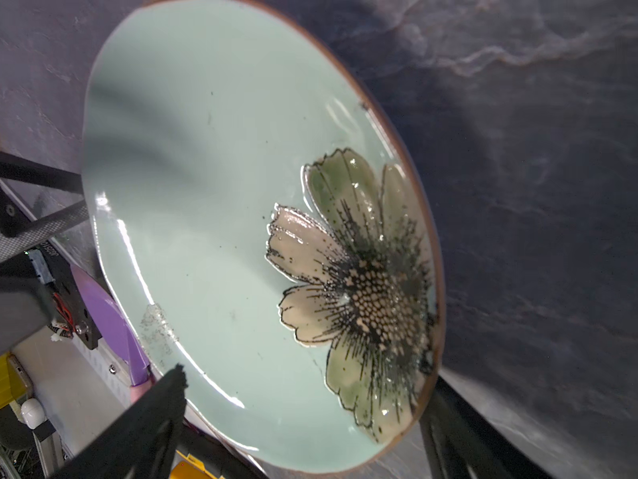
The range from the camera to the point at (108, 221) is 15.3cm.
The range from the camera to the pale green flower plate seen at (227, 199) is 11.9cm.
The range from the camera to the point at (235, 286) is 13.6cm.
